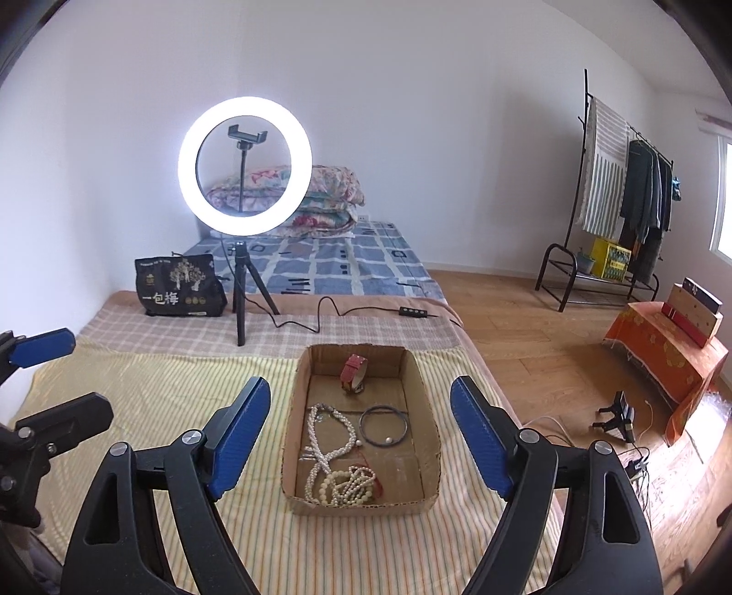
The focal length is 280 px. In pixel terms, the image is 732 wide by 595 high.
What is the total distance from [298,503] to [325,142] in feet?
5.565

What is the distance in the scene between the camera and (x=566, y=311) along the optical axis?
148.8 cm

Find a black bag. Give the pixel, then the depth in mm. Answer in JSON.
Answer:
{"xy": [180, 287], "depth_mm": 560}

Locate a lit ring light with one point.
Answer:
(245, 166)

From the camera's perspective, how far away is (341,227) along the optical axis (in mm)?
1253

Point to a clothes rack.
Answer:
(578,169)

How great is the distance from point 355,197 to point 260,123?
81.9cm

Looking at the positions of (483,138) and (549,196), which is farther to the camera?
(549,196)

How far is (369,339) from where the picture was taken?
574 millimetres

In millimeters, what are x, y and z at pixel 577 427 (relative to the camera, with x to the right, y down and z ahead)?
(770, 434, 705)

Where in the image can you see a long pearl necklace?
(330, 433)

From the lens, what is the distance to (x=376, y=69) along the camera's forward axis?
1.236 metres

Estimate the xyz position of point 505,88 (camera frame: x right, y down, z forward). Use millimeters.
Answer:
(952, -1413, 1247)

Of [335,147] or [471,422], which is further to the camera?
[335,147]

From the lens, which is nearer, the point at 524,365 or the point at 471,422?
the point at 471,422

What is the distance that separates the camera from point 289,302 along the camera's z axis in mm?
680

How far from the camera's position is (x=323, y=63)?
1.206m

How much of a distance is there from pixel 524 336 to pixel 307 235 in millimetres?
1150

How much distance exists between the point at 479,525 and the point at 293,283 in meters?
0.754

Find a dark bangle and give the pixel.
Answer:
(383, 426)

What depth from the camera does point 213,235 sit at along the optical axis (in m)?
1.186

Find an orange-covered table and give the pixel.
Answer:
[664,362]

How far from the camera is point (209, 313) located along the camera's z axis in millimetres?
592
